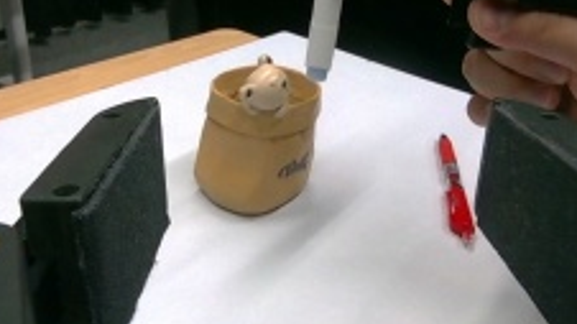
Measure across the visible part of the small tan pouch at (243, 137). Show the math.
Real span ≈ 7.5 cm
Edges: (202, 130), (313, 150)
Span in the image = √((313 - 202)² + (150 - 130)²) = 113 px
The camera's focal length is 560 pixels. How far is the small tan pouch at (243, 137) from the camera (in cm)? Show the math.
Depth = focal length · real span / span in the image = 560 · 7.5 / 113 = 37.2 cm
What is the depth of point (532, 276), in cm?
9.8
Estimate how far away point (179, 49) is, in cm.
67.5
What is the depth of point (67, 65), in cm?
218.6
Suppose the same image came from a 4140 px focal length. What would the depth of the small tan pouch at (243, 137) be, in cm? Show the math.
Depth = focal length · real span / span in the image = 4140 · 7.5 / 113 = 274.8 cm
